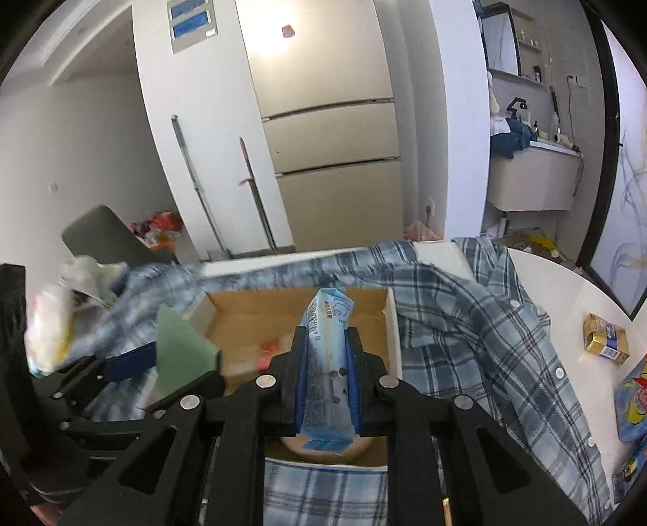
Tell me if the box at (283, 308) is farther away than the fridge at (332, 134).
no
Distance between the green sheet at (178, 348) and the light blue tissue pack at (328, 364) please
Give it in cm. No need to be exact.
11
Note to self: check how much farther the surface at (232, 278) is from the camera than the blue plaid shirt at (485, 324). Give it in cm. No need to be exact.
19
